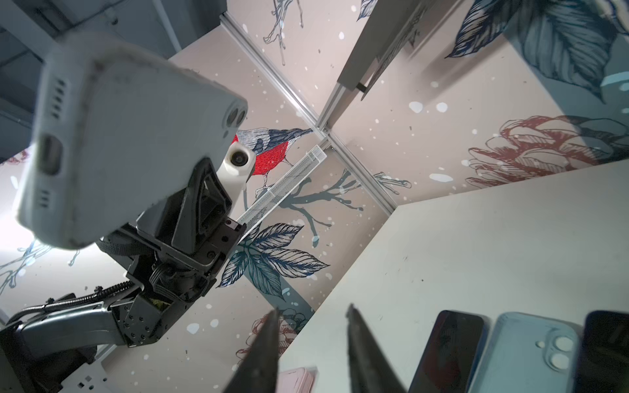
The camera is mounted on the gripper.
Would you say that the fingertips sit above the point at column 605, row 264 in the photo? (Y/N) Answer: N.
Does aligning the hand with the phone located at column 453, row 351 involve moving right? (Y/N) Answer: Y
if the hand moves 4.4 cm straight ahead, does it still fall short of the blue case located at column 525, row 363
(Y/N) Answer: Y
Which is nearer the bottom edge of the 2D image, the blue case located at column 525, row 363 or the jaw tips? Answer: The blue case located at column 525, row 363 is closer to the bottom edge than the jaw tips.
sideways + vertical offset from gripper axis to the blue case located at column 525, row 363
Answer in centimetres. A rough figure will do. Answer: It's 23 cm right and 17 cm down in the gripper's frame.
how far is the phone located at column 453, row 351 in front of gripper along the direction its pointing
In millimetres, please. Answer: About 115 mm.
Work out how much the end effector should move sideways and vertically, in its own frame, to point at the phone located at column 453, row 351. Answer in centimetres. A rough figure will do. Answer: To center the phone located at column 453, row 351 on the tool axis, the gripper moves 19 cm right and 22 cm down.
